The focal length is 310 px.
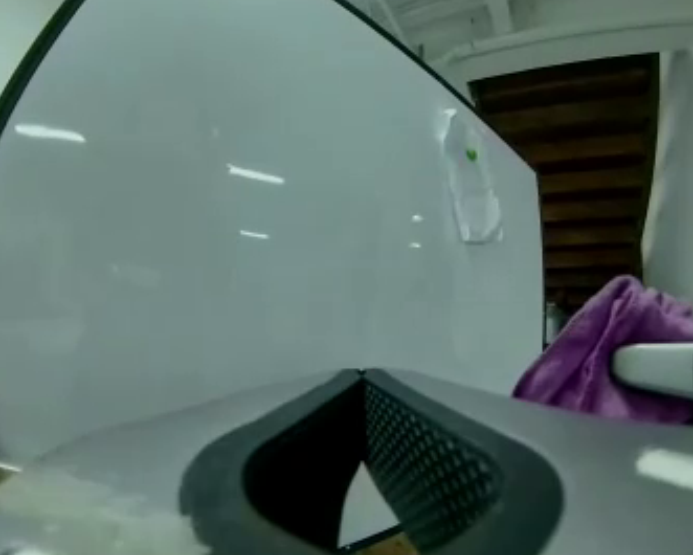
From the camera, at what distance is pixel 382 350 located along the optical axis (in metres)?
0.474

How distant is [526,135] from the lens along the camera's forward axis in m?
1.906

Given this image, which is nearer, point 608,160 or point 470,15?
point 470,15

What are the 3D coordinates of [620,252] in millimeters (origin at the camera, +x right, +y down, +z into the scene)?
(2376, -112, 2258)

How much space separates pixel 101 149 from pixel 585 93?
244.5 centimetres

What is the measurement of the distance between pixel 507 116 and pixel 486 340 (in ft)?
6.364

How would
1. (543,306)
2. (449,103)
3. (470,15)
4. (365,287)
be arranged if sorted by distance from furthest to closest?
(470,15) → (543,306) → (449,103) → (365,287)

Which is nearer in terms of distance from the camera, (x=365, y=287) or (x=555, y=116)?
(x=365, y=287)

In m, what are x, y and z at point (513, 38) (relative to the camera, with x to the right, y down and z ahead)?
(0.904, -1.224, 1.252)

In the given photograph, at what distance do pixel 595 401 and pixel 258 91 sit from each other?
17.75 inches

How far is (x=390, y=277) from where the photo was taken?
0.487 metres

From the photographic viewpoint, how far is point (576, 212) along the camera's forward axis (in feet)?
7.105

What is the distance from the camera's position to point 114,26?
234mm

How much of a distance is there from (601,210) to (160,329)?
2863 millimetres

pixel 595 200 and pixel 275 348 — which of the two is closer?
pixel 275 348

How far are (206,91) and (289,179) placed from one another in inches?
5.85

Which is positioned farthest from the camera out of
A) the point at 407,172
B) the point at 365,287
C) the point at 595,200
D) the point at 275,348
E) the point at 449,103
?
the point at 595,200

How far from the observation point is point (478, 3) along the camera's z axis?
127.1 cm

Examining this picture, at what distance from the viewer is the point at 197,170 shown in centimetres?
31.1

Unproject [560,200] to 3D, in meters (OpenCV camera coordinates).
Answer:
(1.712, -0.558, 2.197)

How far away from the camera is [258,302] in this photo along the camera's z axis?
1.175 ft

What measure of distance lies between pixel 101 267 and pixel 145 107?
0.170 metres

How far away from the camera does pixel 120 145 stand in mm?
260
